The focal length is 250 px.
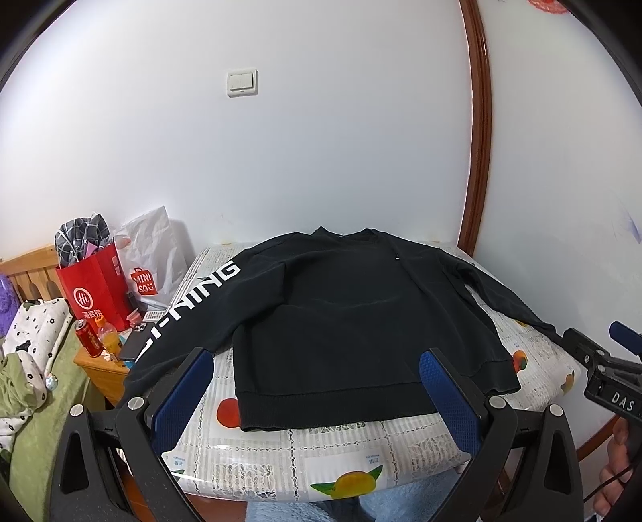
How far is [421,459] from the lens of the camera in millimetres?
218

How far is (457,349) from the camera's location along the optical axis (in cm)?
36.1

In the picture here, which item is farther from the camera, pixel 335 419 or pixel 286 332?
pixel 286 332

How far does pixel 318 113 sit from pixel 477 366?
2.393ft

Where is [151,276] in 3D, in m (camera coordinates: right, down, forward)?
(-0.506, -0.007, 0.629)

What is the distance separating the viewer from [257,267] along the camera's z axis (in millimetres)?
588

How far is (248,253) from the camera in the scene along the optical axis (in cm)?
65.7

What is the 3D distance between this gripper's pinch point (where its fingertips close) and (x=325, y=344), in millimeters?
273

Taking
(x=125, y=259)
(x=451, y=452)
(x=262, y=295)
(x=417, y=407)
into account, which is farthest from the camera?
(x=125, y=259)

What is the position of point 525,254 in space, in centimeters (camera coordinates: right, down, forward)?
(63.5, -7.4, 55.0)

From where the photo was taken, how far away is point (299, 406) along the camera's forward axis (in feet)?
0.961

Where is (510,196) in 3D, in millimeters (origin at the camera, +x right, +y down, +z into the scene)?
(619, -264, 578)

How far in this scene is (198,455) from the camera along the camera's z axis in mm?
219

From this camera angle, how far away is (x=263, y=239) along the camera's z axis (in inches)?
30.39

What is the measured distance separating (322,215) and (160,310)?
611 millimetres

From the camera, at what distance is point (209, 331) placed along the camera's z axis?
0.418 m

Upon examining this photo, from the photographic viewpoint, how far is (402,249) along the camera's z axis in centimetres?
71.0

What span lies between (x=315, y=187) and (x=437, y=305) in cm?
48.5

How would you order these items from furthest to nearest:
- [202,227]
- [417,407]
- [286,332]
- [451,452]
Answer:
[202,227], [286,332], [417,407], [451,452]

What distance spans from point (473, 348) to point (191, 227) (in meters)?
0.825

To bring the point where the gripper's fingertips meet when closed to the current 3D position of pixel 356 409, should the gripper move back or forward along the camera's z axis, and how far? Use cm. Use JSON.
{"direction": "forward", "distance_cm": 16.0}

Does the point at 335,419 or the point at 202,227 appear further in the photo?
the point at 202,227

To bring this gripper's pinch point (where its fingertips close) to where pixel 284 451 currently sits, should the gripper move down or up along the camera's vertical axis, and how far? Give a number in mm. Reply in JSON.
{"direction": "down", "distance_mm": 169}

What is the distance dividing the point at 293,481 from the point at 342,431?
0.295 ft

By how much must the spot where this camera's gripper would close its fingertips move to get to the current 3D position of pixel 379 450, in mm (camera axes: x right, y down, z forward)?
(75, 170, 106)

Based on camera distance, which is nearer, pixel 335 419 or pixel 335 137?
pixel 335 419

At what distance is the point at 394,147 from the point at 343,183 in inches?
8.08
